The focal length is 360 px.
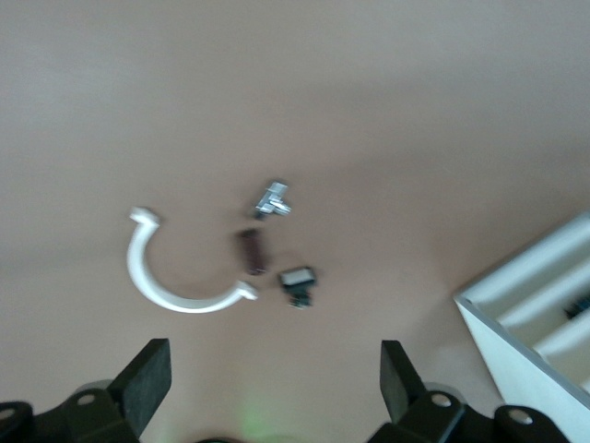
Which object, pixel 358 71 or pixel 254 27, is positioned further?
pixel 358 71

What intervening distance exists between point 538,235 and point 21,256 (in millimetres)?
791

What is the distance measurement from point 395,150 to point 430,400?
0.441 meters

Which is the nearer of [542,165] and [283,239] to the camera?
[283,239]

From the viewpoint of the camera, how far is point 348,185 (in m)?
0.509

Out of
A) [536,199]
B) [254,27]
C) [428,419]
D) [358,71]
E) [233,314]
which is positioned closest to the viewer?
[428,419]

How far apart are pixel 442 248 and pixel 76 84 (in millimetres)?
555

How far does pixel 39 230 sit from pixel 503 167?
663mm

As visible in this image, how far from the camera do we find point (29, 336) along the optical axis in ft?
1.618

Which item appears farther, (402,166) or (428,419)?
(402,166)

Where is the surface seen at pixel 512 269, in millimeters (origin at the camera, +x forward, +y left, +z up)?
(601, -363, -74)

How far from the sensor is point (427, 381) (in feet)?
2.261

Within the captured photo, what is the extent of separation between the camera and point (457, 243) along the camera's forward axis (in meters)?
0.587

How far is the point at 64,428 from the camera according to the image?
0.316 ft

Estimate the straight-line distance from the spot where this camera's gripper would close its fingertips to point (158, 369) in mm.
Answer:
51

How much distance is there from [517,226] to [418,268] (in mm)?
188

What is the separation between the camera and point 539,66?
50.5 centimetres

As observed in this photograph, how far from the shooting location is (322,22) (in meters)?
0.427

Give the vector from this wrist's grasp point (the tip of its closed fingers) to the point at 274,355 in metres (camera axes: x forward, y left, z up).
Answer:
(0.426, 0.029, -0.153)

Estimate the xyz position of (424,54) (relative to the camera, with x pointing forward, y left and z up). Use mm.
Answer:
(465, -166, 224)

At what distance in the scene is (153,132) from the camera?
43.2 cm

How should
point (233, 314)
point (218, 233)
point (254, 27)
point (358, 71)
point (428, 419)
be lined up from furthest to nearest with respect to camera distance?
point (233, 314)
point (218, 233)
point (358, 71)
point (254, 27)
point (428, 419)

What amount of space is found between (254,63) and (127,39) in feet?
0.466

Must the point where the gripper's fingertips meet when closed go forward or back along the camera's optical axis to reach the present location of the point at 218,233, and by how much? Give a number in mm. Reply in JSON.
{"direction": "forward", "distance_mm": 332}

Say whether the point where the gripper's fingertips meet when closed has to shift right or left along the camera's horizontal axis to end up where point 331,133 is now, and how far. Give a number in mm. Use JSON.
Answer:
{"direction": "right", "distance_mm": 55}

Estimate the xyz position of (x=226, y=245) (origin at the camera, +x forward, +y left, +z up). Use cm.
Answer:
(50.4, 10.1, -2.7)

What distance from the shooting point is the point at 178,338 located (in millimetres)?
542
